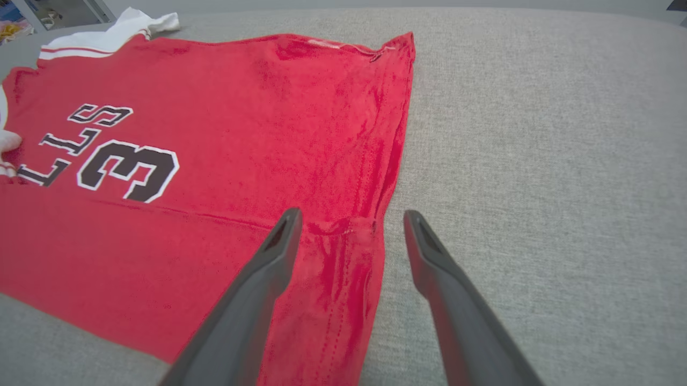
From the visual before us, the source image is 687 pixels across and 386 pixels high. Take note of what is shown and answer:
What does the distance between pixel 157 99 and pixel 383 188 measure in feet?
0.701

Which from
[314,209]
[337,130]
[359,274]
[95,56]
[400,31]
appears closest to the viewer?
[359,274]

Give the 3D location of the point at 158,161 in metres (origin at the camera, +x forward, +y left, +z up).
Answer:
(0.186, 0.132, 0.022)

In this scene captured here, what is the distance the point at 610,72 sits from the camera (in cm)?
19.2

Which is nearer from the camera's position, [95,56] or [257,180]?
[257,180]

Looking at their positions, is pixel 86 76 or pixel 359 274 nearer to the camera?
pixel 359 274

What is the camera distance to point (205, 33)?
284 millimetres

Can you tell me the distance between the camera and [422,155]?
167mm

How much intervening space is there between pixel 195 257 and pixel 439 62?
0.226 m

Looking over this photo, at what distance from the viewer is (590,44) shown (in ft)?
0.695

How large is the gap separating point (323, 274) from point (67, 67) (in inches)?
14.67

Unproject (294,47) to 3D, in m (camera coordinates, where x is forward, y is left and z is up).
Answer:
(0.220, 0.040, 0.121)

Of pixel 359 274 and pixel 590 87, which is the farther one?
pixel 590 87

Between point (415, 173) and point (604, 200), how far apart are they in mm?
105

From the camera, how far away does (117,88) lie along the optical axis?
0.244 meters

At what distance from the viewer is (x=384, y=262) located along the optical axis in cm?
13.8

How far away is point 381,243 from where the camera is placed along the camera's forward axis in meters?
0.142

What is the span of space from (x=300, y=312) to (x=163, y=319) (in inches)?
2.98

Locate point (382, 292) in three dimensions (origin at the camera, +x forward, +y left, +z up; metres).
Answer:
(0.132, -0.020, -0.050)

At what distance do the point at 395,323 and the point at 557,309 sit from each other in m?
0.076

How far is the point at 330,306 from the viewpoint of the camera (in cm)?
12.8

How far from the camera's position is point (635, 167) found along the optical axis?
149 mm

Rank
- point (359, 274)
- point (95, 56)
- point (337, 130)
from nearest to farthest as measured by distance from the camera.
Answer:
point (359, 274), point (337, 130), point (95, 56)
